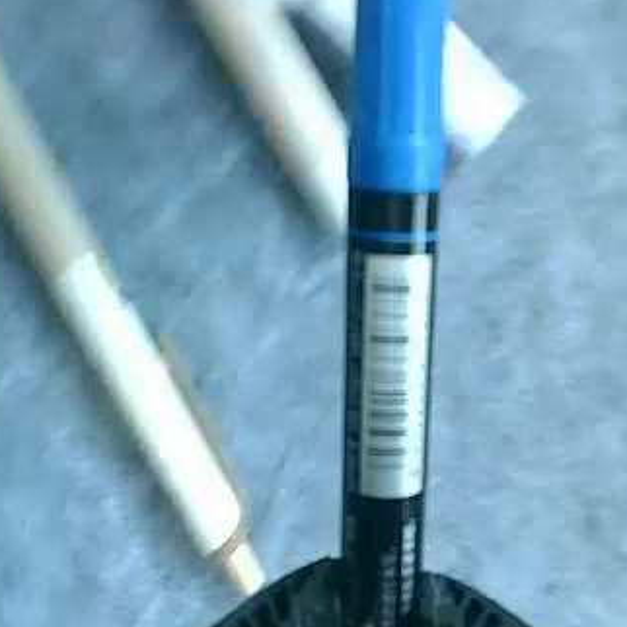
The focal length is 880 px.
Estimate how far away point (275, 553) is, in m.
0.201
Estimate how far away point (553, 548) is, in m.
0.224
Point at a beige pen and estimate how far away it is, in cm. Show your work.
Pixel: (150, 398)
Endpoints: (48, 289), (104, 258)
Apparent size = sqrt((104 - 48)^2 + (289 - 258)^2) = 64 px
Real size: about 1.3 cm
Distance = focal length * real size / apparent size = 880 * 1.3 / 64 = 17.9 cm
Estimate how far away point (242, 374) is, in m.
0.193
